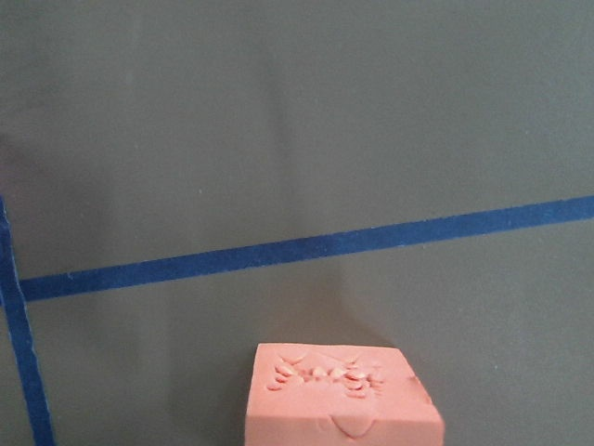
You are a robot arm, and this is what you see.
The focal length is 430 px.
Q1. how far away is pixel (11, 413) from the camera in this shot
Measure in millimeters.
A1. 190 millimeters

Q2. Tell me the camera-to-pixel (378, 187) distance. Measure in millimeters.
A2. 184 millimeters

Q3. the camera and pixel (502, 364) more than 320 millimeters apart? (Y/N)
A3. N

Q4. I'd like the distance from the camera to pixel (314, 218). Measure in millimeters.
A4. 185 millimeters

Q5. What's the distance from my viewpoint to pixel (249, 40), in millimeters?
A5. 177 millimeters

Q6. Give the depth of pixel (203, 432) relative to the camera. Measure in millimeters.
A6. 193 millimeters

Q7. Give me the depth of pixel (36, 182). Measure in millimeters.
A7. 181 millimeters

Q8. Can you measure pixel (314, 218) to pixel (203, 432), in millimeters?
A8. 108 millimeters

